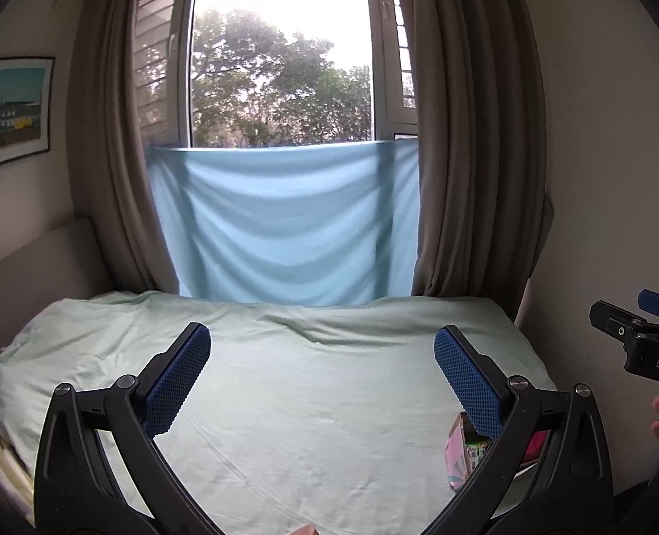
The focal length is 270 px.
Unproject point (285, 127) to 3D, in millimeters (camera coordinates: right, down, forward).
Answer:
(-196, -624, 1063)

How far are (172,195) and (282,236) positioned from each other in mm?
599

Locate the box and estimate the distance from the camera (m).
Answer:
[460,454], 0.397 m

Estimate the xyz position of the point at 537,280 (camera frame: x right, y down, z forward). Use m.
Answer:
(0.880, 0.064, 0.875)

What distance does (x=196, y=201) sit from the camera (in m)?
1.106

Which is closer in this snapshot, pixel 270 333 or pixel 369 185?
pixel 270 333

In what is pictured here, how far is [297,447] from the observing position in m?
0.524

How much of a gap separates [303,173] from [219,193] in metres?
0.393

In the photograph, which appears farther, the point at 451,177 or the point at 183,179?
the point at 183,179

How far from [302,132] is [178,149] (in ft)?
1.980

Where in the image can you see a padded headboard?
(24, 270)

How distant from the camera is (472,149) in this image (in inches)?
30.62

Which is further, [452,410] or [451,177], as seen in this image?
[451,177]

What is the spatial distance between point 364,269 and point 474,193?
1.905 feet

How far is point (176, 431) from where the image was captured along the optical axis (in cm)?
51.1

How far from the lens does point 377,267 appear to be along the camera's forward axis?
1192 mm

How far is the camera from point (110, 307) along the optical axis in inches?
37.86

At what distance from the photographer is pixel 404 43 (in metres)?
0.817

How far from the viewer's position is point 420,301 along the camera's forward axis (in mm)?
1001
